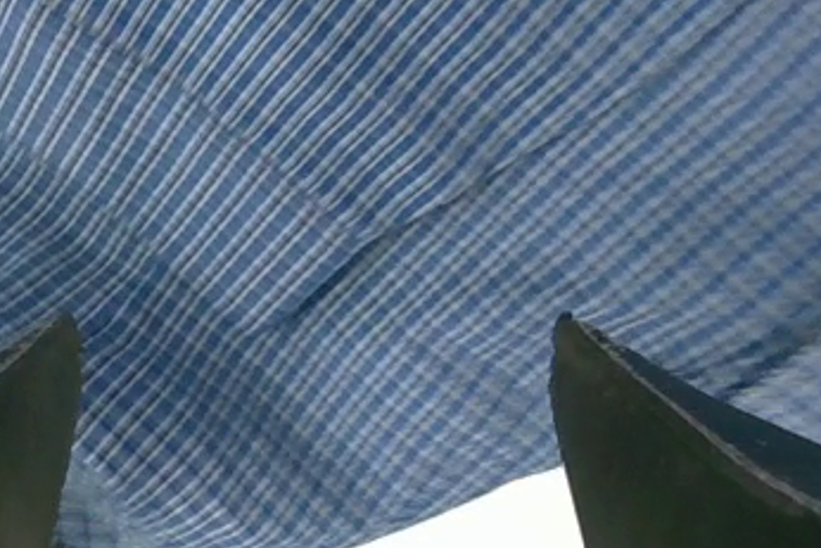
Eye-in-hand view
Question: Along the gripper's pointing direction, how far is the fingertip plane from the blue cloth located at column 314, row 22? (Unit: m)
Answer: 0.115 m

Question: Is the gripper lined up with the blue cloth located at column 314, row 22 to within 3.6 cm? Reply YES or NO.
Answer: YES

